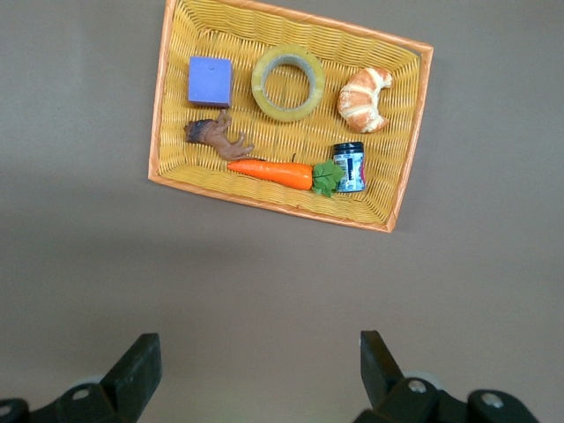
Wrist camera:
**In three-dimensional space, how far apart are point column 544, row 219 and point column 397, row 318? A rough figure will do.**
They're about 0.31 metres apart.

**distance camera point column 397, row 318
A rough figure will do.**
Looks like 0.63 metres.

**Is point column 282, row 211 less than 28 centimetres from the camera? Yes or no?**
no

